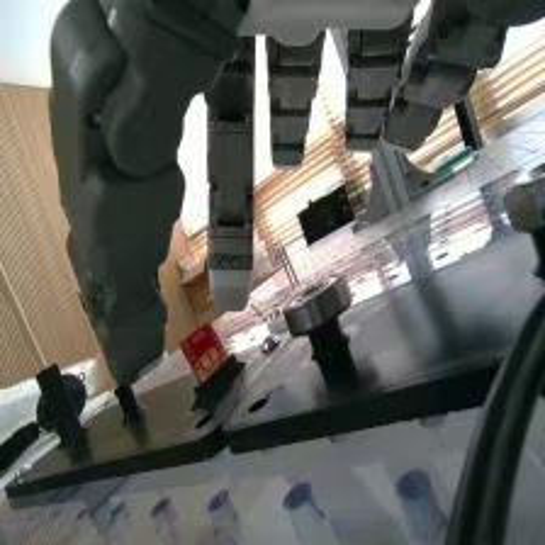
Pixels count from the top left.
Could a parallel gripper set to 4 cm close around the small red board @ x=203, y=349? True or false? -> True.
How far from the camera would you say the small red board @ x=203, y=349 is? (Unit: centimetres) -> Maybe 15.0 cm.
